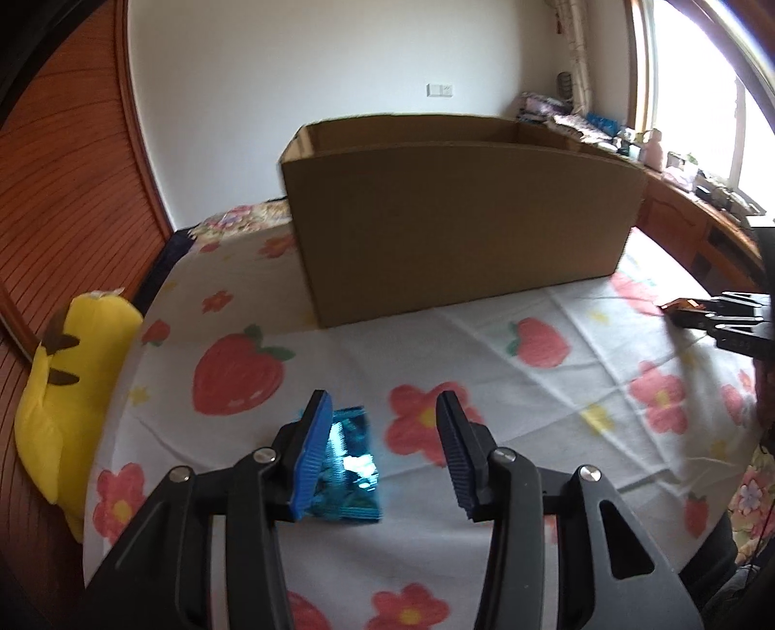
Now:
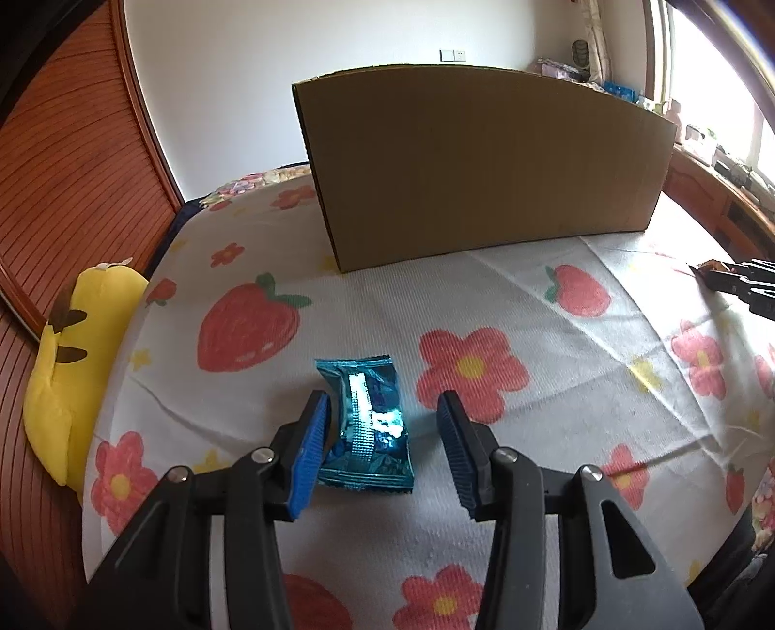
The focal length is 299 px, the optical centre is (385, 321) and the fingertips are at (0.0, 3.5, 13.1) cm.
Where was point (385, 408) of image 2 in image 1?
[357, 453]
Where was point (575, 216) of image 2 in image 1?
[540, 269]
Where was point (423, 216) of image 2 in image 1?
[394, 280]
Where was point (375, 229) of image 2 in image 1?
[351, 292]
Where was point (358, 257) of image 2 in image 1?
[336, 315]
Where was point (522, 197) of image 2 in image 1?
[487, 259]
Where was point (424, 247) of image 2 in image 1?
[396, 306]
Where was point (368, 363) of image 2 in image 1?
[343, 413]
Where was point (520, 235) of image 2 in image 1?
[487, 290]
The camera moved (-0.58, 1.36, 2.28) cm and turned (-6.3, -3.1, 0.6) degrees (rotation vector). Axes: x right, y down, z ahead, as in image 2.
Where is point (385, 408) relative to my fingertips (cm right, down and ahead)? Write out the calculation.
In image 1: (357, 453)
Lens distortion: too large to triangulate
Depth by eye ≈ 11.7 cm
Right of the camera = (x - centre x) * depth / focal length = (385 - 385) * 11.7 / 299 = 0.0 cm
Down from the camera = (y - centre y) * depth / focal length = (408 - 321) * 11.7 / 299 = 3.4 cm
Offset = (right, down, depth) - fingertips = (0.0, 3.4, 11.7) - (0.0, 3.5, 13.1) = (0.0, -0.1, -1.4) cm
Would the fingertips close on that exact spot? yes
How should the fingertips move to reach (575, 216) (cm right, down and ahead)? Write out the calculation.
In image 1: (540, 269)
Lens distortion: too large to triangulate
Depth by eye ≈ 18.3 cm
Right of the camera ≈ 14.5 cm
Down from the camera ≈ -8.0 cm
Offset = (right, down, depth) - fingertips = (14.5, -8.0, 18.3) - (0.0, 3.5, 13.1) = (14.5, -11.5, 5.2) cm
Would the fingertips close on that exact spot? no
